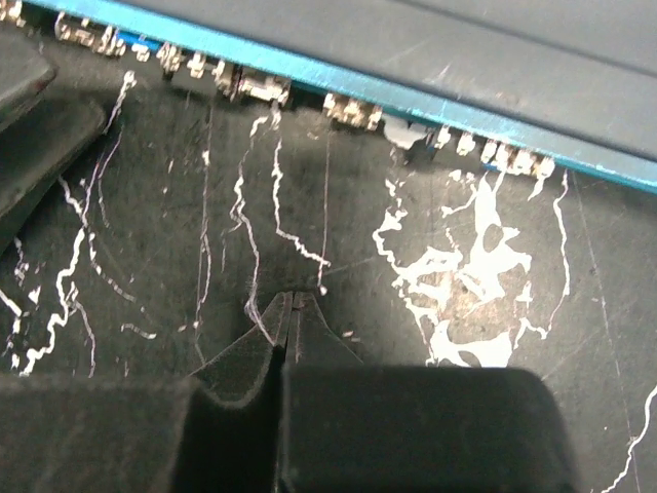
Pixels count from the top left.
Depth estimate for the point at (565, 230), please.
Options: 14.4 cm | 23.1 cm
14.4 cm
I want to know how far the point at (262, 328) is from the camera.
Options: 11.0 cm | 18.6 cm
11.0 cm
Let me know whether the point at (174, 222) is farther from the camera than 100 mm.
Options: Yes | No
Yes
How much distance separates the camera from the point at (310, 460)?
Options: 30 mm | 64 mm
30 mm
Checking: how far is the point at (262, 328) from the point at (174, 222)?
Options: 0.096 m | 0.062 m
0.062 m
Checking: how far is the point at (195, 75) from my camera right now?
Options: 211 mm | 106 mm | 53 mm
106 mm
